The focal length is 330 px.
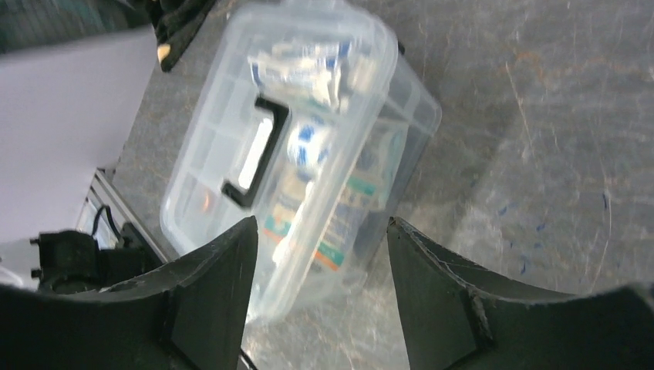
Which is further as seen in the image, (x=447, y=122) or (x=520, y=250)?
(x=447, y=122)

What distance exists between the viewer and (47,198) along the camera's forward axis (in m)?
0.695

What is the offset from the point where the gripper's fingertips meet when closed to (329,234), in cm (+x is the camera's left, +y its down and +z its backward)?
(-0.5, 2.5, -14.0)

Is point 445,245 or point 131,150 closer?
point 445,245

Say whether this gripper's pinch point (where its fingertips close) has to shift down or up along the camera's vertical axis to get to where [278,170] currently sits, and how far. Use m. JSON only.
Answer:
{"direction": "up", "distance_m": 0.027}

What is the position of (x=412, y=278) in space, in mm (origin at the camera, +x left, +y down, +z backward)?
(-28, 30, -107)

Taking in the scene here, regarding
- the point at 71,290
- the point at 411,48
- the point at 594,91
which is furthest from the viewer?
the point at 71,290

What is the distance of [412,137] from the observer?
0.281 metres

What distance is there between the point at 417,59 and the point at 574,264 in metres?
0.218

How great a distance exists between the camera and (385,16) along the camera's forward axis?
0.353 m

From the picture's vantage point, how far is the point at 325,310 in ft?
1.129

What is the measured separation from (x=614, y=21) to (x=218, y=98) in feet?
1.003

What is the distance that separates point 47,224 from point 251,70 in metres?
0.727

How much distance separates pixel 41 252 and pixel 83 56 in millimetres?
401

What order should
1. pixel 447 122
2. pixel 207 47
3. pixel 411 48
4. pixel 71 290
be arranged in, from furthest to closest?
pixel 207 47 > pixel 71 290 > pixel 411 48 > pixel 447 122

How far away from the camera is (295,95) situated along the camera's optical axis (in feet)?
0.749

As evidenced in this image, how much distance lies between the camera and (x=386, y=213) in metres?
0.310

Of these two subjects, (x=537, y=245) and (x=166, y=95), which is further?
(x=166, y=95)

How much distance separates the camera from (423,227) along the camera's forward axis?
0.298 m

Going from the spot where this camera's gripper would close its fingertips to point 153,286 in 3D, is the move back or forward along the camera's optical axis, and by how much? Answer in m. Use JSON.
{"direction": "back", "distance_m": 0.077}

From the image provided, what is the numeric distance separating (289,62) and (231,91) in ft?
0.196

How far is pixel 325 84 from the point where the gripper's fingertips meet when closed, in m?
0.109

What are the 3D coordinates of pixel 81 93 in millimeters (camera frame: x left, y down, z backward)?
(483, -183, -654)

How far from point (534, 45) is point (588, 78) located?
0.156ft

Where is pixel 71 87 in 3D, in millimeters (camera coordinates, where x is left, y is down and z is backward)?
(491, -191, -639)

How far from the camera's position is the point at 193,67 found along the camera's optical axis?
1.850 ft

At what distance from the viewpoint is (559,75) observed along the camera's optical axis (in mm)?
254
